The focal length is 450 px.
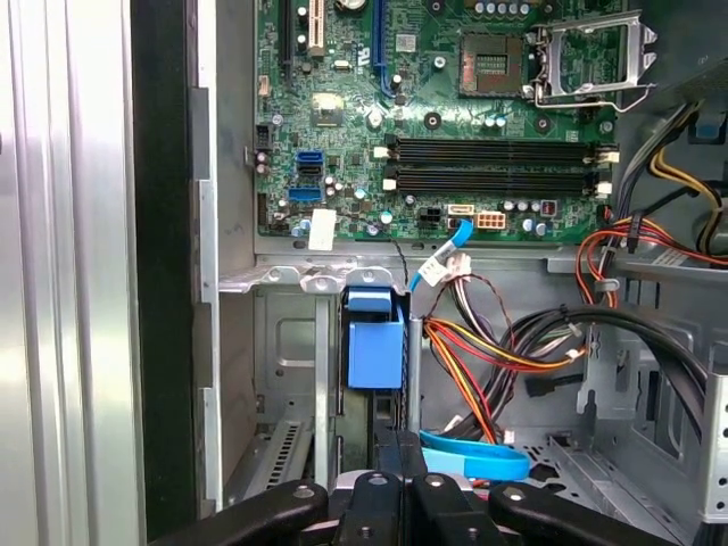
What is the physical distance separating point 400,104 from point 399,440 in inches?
9.04

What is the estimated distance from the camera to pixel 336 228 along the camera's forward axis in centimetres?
31.0

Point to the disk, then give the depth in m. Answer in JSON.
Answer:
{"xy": [374, 354], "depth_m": 0.175}

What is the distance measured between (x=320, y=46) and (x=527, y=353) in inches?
9.26

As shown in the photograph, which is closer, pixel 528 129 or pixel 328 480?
pixel 328 480

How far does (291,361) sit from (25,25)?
30.3 cm

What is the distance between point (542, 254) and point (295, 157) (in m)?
0.19

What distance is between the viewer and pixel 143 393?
16.0cm

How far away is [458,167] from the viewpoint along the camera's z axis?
30.3 centimetres

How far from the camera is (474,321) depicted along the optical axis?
296mm

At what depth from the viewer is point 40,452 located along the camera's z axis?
34.4 cm

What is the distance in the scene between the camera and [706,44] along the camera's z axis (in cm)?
23.5

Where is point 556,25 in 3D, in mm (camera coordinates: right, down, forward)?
(127, -167, 293)

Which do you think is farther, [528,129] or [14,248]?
[14,248]

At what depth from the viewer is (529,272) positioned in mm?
323

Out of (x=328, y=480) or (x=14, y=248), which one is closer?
(x=328, y=480)

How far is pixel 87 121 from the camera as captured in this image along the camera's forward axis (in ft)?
1.05

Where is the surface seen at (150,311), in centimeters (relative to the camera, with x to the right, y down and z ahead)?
(-7.5, 1.1, 15.8)
